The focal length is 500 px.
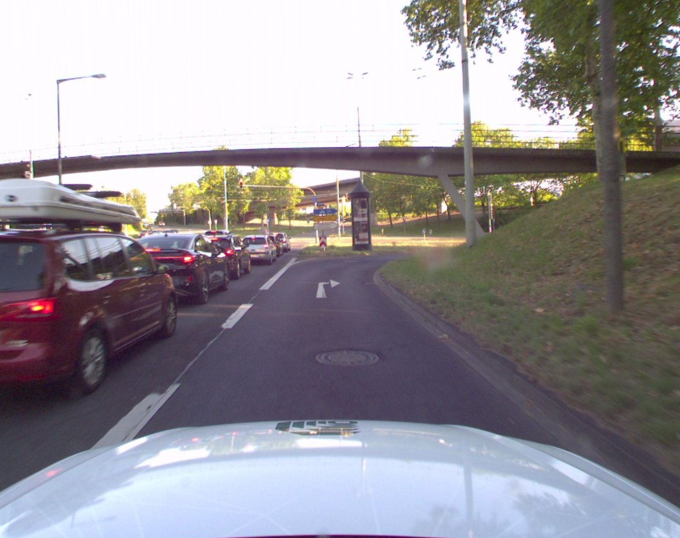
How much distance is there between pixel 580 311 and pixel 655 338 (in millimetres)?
1960

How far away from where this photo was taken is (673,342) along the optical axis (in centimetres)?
550

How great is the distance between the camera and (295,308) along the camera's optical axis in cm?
978

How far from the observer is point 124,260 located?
5.97 metres

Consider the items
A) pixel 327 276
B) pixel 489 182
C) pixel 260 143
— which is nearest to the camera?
pixel 327 276

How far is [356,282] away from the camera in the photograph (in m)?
15.2

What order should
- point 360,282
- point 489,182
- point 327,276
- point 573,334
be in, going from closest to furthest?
1. point 573,334
2. point 360,282
3. point 327,276
4. point 489,182

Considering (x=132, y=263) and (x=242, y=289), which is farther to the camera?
(x=242, y=289)

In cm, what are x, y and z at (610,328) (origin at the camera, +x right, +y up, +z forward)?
(311, -66, 614)

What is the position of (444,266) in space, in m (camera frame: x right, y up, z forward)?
(2.94, 0.10, 14.68)

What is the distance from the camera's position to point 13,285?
4.18m

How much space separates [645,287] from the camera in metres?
7.74

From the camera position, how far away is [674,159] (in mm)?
25585

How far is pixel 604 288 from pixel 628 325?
1020mm

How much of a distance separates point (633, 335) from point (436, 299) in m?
3.66

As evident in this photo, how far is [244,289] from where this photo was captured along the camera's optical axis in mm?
13224

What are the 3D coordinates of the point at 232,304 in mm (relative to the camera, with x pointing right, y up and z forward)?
(-2257, -708, 10357)

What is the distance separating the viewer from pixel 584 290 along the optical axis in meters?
8.65

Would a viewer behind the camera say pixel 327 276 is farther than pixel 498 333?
Yes

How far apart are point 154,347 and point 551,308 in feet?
19.2

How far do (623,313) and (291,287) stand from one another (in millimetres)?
8603

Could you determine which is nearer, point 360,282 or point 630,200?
point 630,200

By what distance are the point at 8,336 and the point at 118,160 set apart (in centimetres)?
3168
